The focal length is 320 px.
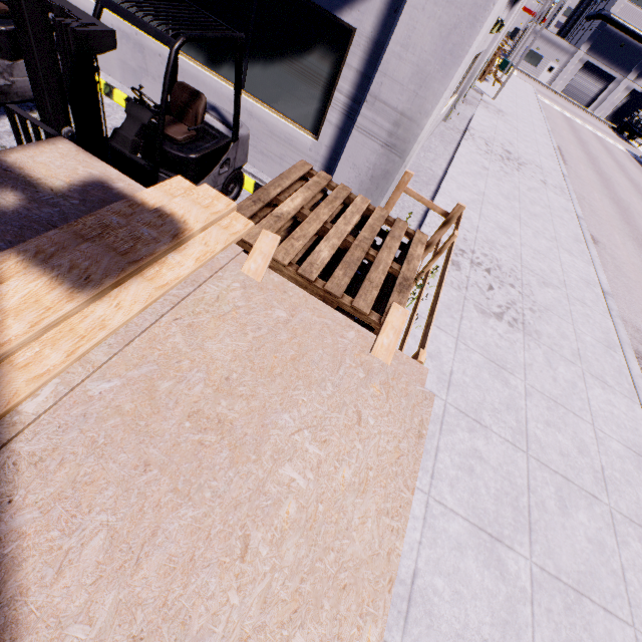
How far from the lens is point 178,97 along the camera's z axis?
393cm

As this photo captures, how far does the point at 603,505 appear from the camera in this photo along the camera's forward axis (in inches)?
163

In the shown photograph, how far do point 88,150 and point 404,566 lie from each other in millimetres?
4695

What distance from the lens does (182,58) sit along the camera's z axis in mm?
5320

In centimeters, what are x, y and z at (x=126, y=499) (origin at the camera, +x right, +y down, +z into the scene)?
(-70, 64, 115)

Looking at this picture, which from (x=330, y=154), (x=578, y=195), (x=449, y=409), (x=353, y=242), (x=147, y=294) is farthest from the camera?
(x=578, y=195)

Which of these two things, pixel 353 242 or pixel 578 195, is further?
pixel 578 195

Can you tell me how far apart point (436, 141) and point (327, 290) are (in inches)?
443

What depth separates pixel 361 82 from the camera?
14.8ft

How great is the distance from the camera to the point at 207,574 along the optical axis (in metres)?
1.11

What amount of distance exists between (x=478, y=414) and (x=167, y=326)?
4.12m

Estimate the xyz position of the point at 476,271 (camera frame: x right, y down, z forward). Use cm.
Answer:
(320, -102, 659)

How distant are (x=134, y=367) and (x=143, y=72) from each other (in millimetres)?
6777

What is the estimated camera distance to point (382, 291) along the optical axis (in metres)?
3.85

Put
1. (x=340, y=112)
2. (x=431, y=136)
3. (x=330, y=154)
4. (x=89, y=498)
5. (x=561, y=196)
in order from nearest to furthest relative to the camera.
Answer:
1. (x=89, y=498)
2. (x=340, y=112)
3. (x=330, y=154)
4. (x=431, y=136)
5. (x=561, y=196)

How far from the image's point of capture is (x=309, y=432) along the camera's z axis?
154cm

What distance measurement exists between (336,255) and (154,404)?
2.83 m

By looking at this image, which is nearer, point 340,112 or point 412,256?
point 412,256

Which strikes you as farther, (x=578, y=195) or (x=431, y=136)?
(x=578, y=195)

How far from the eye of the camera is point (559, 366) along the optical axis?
18.5ft

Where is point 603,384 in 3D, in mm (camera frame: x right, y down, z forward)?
(5103, 1151, 5801)

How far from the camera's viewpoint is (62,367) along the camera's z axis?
4.43 ft

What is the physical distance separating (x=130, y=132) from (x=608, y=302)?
10436 mm
